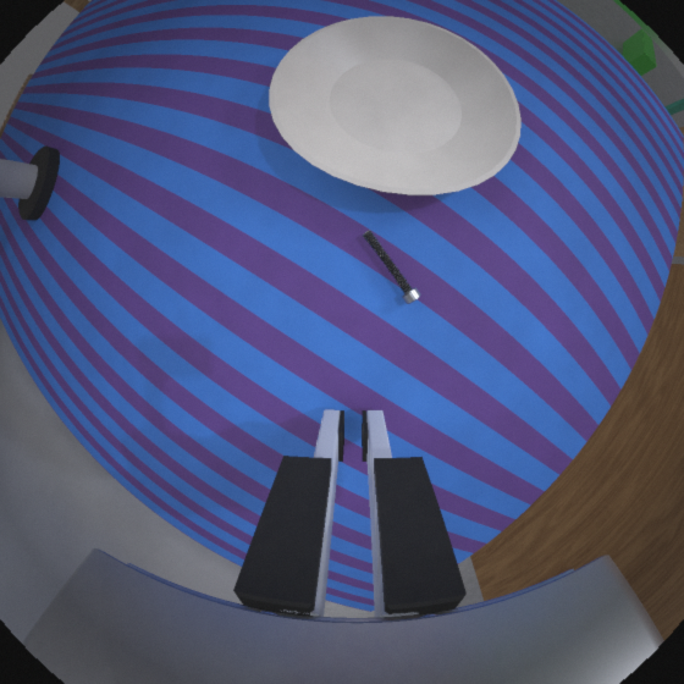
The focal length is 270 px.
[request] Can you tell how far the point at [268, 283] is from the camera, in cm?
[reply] It's 15.1 cm away.
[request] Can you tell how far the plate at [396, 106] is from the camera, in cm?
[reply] It's 11.7 cm away.
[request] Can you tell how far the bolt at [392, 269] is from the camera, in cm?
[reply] It's 13.7 cm away.
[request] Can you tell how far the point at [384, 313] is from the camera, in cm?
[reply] It's 15.0 cm away.
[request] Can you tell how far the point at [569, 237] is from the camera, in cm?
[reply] It's 12.8 cm away.
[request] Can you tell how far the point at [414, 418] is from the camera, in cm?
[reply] It's 16.2 cm away.
